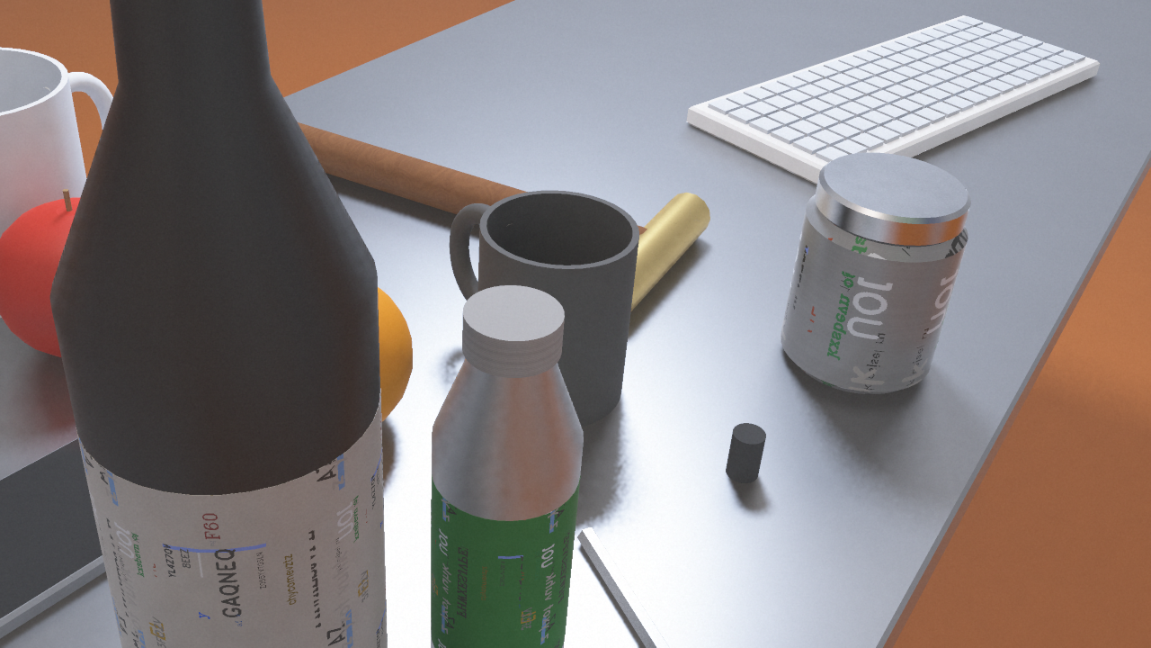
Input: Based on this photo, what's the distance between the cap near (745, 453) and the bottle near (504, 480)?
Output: 18.4 cm
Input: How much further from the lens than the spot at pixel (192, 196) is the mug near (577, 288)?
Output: 25.2 cm
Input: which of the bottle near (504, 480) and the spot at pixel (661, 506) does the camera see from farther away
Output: The spot at pixel (661, 506)
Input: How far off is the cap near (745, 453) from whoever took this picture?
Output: 51.2 cm
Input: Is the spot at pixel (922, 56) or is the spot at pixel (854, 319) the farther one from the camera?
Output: The spot at pixel (922, 56)
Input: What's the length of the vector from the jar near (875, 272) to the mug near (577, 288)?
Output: 14.1 cm
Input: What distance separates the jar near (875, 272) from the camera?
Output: 54.0 cm
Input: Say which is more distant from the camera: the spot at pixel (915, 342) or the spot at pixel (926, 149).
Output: The spot at pixel (926, 149)
